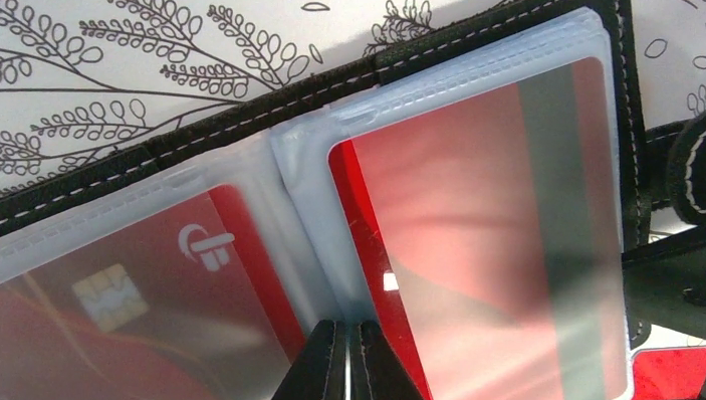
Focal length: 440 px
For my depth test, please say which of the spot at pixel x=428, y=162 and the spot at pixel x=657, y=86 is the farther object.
It's the spot at pixel x=657, y=86.
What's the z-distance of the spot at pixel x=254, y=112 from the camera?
Close to 77 millimeters.
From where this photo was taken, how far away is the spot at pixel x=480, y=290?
Close to 91 millimeters.
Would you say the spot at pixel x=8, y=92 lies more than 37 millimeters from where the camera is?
Yes.
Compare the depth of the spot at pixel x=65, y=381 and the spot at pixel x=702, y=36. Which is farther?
Farther: the spot at pixel x=702, y=36
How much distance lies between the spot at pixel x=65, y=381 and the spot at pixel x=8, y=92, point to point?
Around 49 millimeters.
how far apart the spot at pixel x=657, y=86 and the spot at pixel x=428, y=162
The distance is about 69 millimeters.
